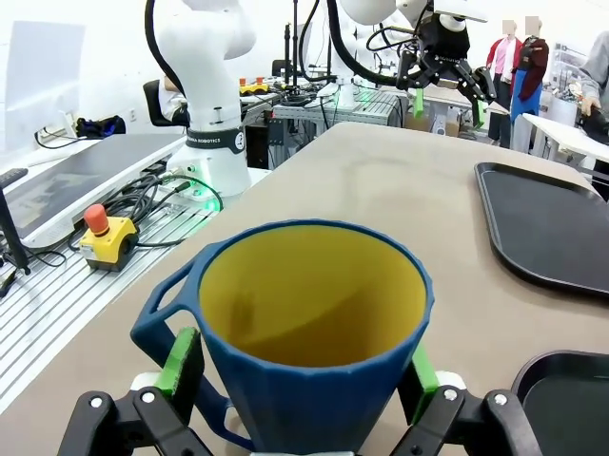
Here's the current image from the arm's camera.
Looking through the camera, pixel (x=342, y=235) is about 125 millimeters away.
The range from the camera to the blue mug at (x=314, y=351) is 150 millimeters.
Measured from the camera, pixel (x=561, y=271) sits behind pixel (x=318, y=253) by 162 millimeters.
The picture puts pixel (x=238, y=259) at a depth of 120 millimeters.
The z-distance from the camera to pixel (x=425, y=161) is 564 millimeters.
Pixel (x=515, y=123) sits 2885 millimeters from the camera.
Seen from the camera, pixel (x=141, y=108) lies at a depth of 2780 millimeters.
